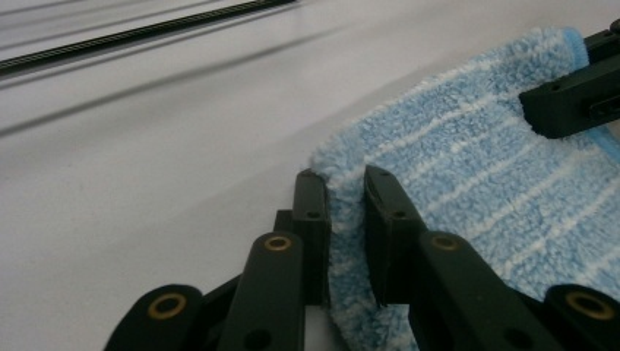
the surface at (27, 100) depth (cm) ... 11.5
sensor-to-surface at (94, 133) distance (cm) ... 11.5
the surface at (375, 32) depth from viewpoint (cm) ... 16.7
